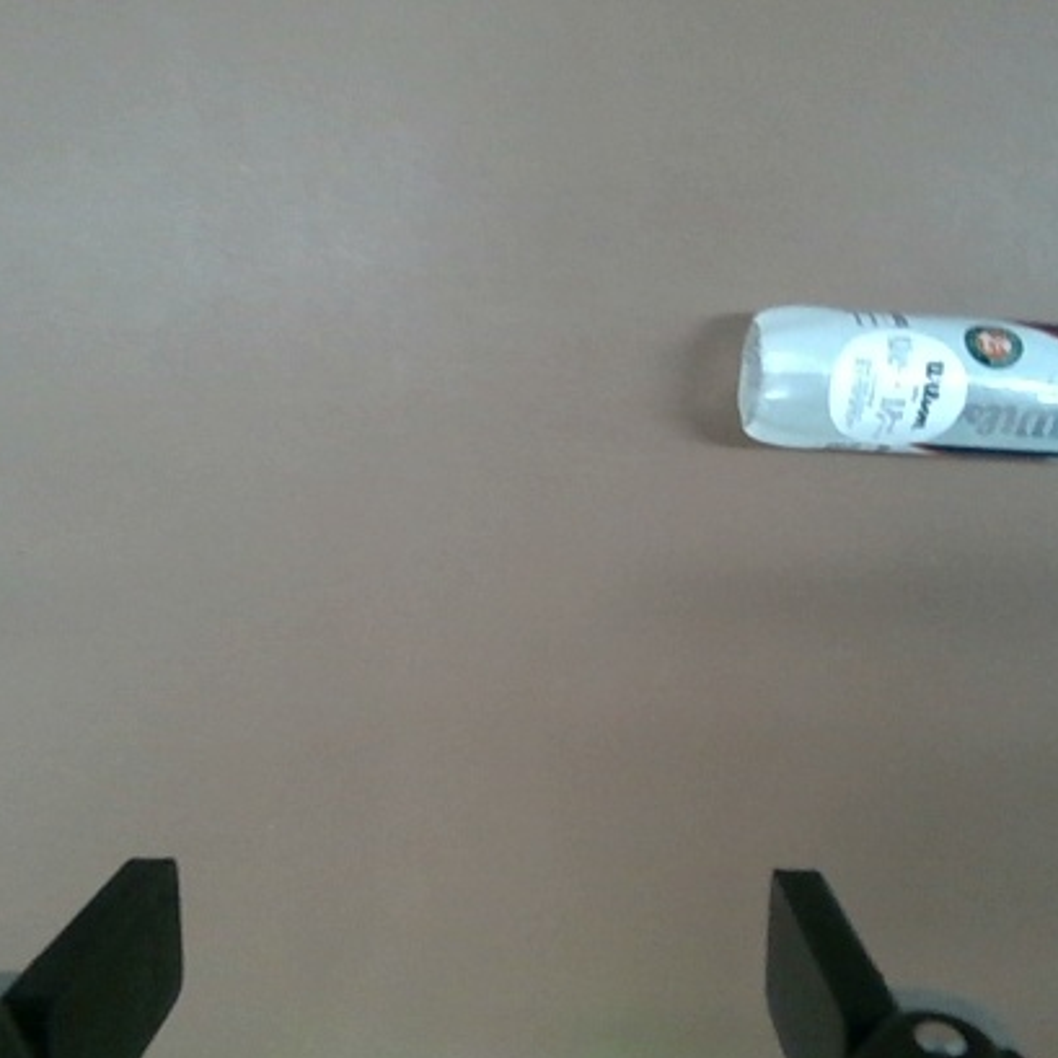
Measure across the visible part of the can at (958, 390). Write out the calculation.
Actual size: about 6.9 cm
Edges: (954, 453), (963, 319)
Size in the image = sqrt((963 - 954)^2 + (453 - 319)^2) = 134 px
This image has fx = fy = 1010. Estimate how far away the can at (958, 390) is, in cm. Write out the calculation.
Distance from the camera = focal length * actual size / size in the image = 1010 * 6.9 / 134 = 52.0 cm
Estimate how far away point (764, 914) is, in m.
0.658
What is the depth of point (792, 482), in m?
0.595
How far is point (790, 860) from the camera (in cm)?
64.9
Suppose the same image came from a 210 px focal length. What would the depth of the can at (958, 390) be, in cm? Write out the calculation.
Distance from the camera = focal length * actual size / size in the image = 210 * 6.9 / 134 = 10.8 cm
